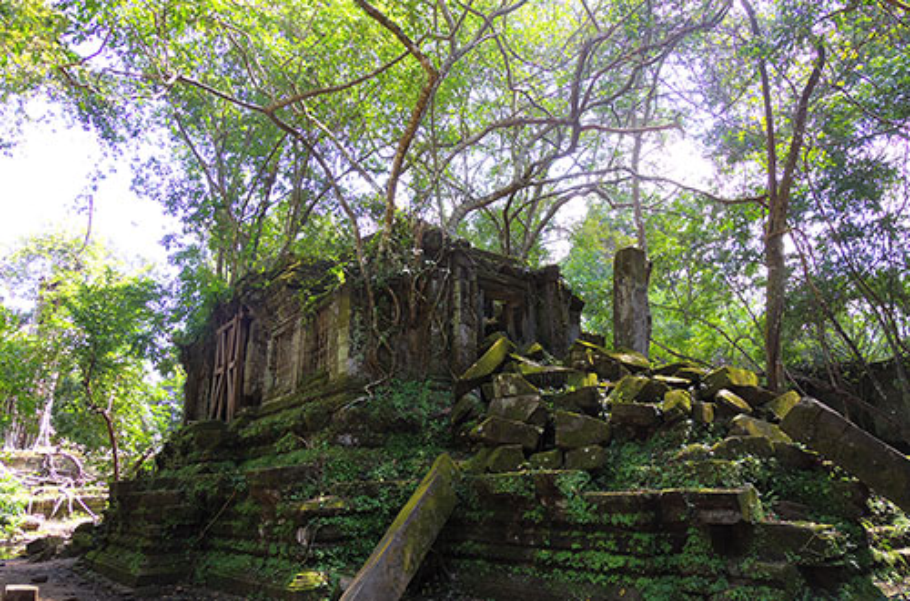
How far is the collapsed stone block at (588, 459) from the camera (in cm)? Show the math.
Endpoints: (564, 463), (607, 456)
Actual span ~ 40.6 cm
Apparent span = sqrt((607 - 564)**2 + (463 - 456)**2) = 44 px
Focal length ~ 600 px
Depth = focal length * actual span / apparent span = 600 * 40.6 / 44 = 553.6 cm
